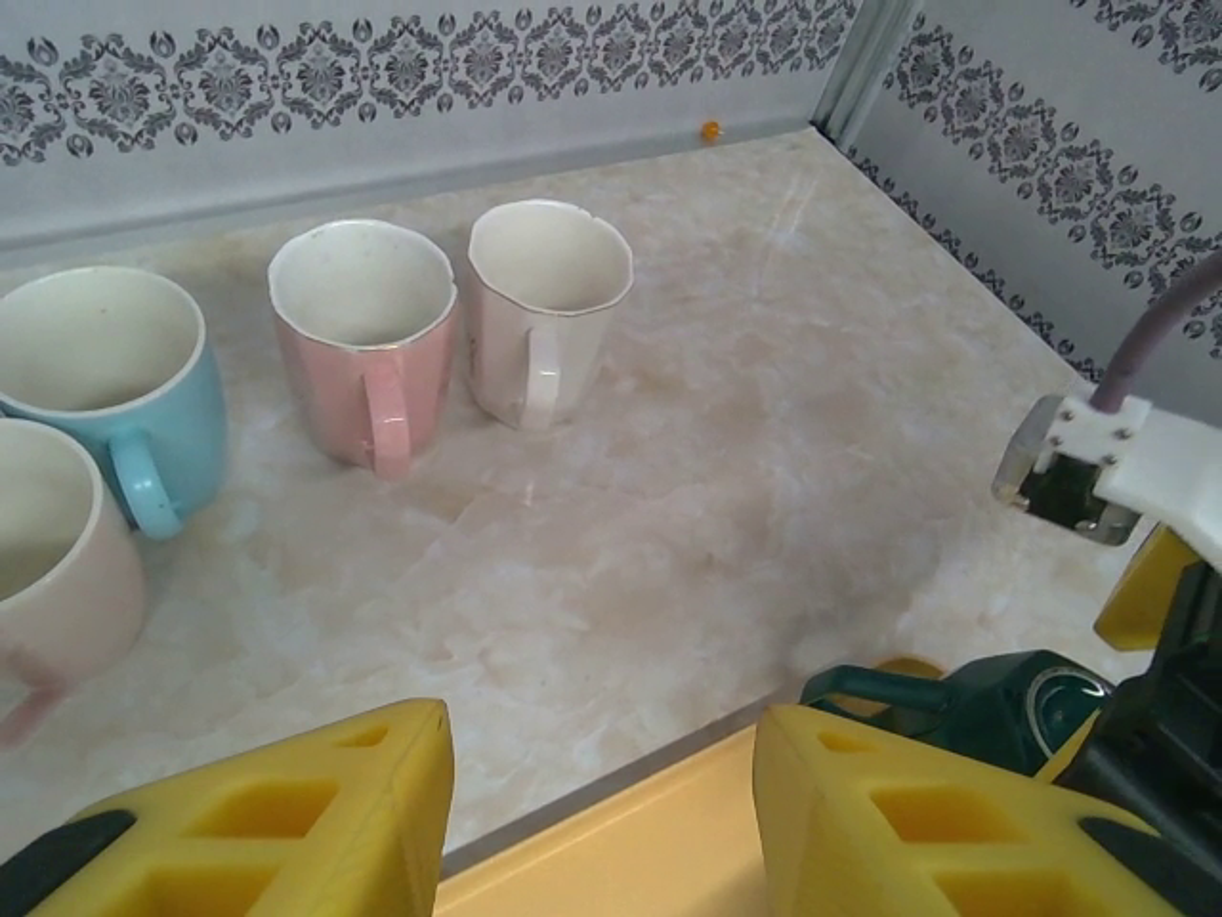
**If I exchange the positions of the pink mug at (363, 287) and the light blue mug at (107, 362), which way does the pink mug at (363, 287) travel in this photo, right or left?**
left

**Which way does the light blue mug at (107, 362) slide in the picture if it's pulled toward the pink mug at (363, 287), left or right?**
right

